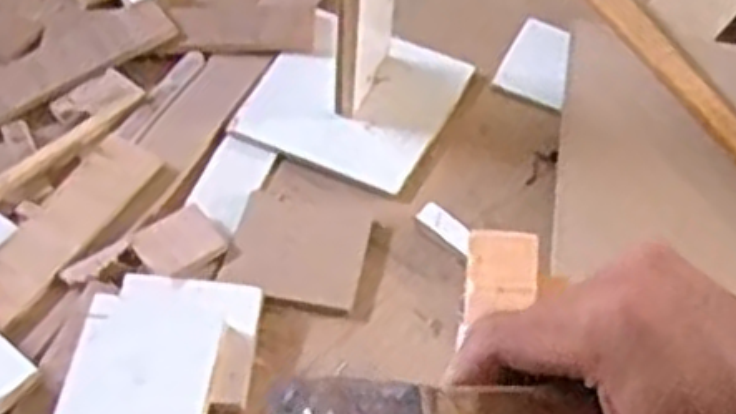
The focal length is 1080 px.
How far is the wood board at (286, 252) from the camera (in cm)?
81.8
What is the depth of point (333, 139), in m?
0.895
